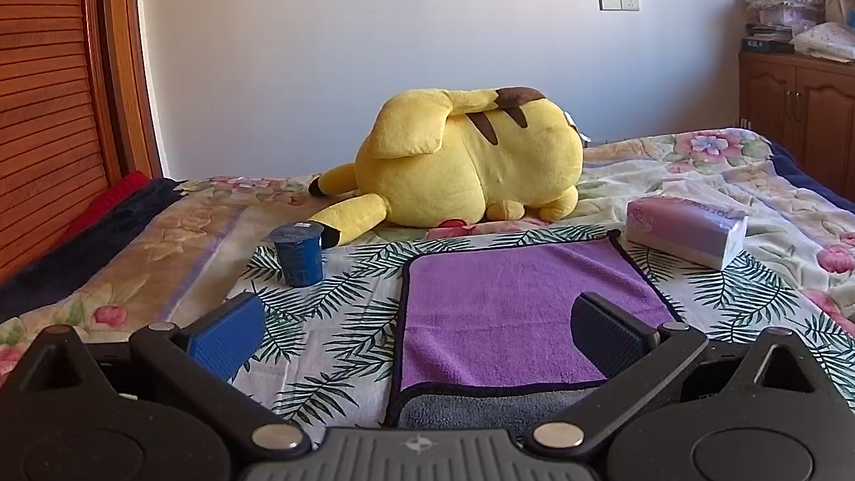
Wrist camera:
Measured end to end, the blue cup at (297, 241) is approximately 7.6 cm.
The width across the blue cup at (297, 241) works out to 5.2 cm.
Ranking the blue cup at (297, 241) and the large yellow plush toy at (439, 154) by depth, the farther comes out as the large yellow plush toy.
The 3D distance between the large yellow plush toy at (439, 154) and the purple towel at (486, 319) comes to 32.4 cm.
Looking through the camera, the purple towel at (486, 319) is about 44.8 cm away.
